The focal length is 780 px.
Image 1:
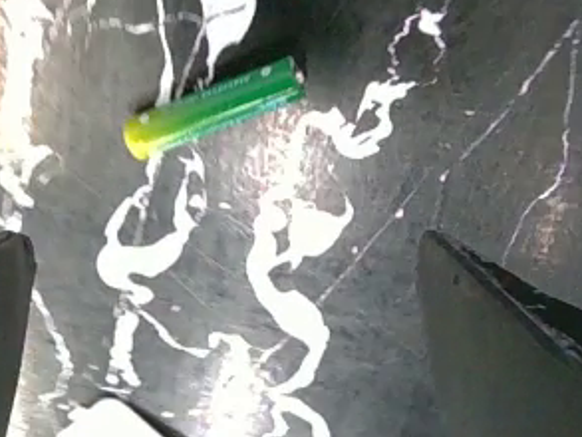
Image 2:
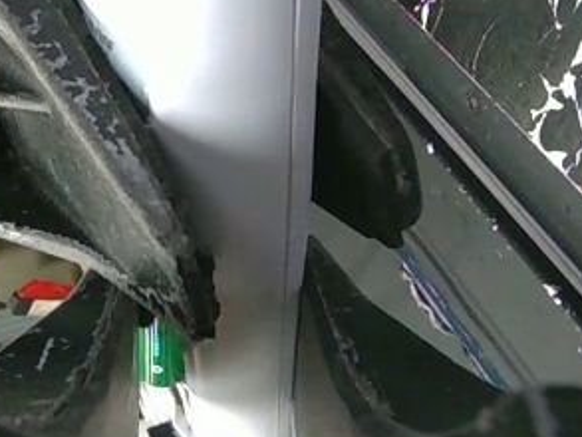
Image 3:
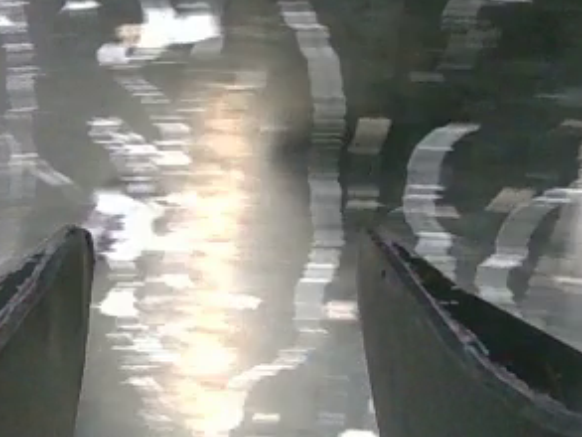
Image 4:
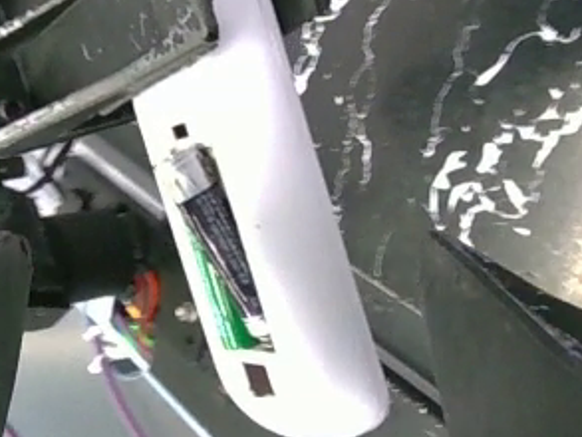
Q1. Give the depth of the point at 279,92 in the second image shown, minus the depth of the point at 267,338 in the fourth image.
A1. -7.6 cm

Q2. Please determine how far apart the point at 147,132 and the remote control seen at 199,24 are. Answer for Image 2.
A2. 1.7 cm

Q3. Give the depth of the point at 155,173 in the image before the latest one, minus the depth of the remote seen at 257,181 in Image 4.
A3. 5.7 cm

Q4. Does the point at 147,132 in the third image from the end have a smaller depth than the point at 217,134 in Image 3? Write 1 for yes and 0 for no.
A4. 1

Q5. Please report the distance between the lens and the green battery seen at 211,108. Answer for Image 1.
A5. 17.6 cm

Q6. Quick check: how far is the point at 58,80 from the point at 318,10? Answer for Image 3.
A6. 7.7 cm

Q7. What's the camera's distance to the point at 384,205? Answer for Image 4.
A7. 40.6 cm

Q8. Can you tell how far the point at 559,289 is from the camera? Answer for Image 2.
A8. 33.0 cm

